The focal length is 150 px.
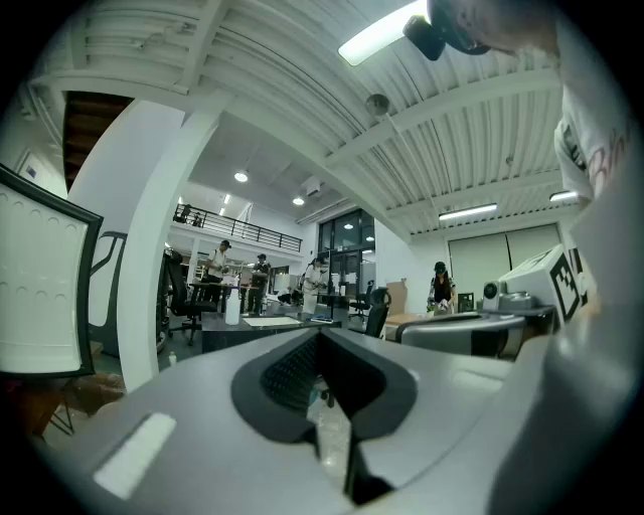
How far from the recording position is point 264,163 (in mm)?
4807

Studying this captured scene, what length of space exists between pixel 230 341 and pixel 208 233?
19.093 ft

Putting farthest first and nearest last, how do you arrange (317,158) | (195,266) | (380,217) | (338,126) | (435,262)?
(195,266) → (435,262) → (380,217) → (317,158) → (338,126)

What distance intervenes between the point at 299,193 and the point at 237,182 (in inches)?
109.68

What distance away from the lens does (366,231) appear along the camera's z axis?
19.615 ft

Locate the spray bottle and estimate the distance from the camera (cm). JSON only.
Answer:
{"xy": [232, 305], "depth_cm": 74.9}

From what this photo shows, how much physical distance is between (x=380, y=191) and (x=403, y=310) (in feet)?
11.000

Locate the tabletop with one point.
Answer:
(273, 323)

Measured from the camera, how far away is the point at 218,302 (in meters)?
2.996

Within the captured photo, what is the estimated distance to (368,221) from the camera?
19.645 feet

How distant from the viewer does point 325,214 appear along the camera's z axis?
7.050 m

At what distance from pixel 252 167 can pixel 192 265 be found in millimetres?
4212

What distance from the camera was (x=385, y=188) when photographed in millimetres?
2354

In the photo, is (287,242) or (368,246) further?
(287,242)

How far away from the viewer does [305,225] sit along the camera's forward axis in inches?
323.68

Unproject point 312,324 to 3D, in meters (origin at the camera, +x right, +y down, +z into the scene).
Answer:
(-0.067, 0.487, 1.044)

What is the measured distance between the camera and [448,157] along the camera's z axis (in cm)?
143.9

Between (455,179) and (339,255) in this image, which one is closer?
(455,179)

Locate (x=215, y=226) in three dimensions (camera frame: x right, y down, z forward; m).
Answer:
(-4.340, -1.252, 5.441)
